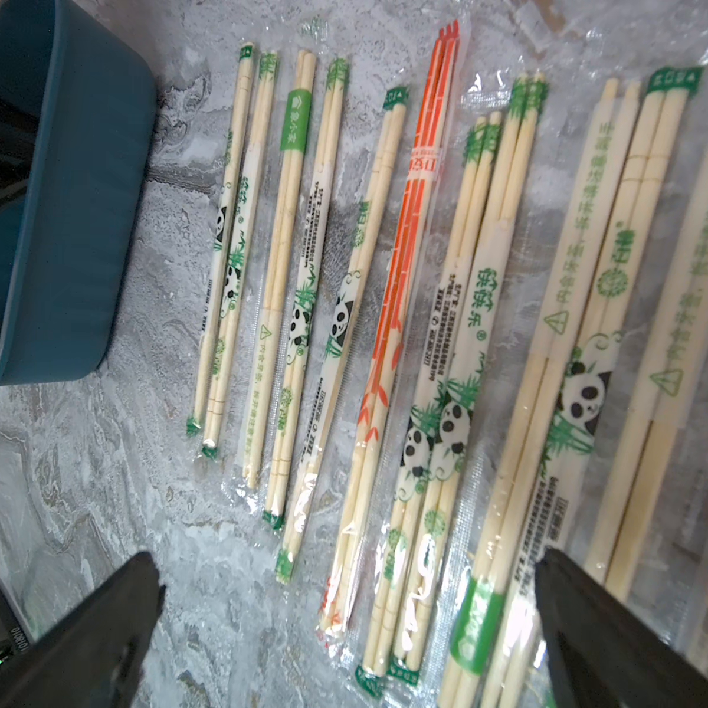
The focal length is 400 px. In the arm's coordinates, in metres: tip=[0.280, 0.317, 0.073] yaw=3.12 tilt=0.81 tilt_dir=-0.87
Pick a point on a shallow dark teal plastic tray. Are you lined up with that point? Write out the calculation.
Shallow dark teal plastic tray: at (37, 264)
Going straight down, the gripper lands at: (446, 519)
Error right in the image ~ -0.221 m
Error up in the image ~ 0.109 m
Image right, in the arm's axes = (cos(yaw), sin(yaw)) = (cos(3.12), sin(3.12)) = (-1.000, 0.022)
Image up, in the arm's axes = (-sin(yaw), cos(yaw)) = (-0.022, -1.000)
Move = error right * image right + error up * image up = -0.221 * (-1.000, 0.022) + 0.109 * (-0.022, -1.000) = (0.219, -0.114) m
Target = tip + move = (0.280, 0.317) + (0.219, -0.114) = (0.499, 0.203) m
Distance to move = sqrt(0.219**2 + (-0.114)**2) = 0.247 m
Lined up (within 0.02 m)? 0.247 >= 0.02, so no
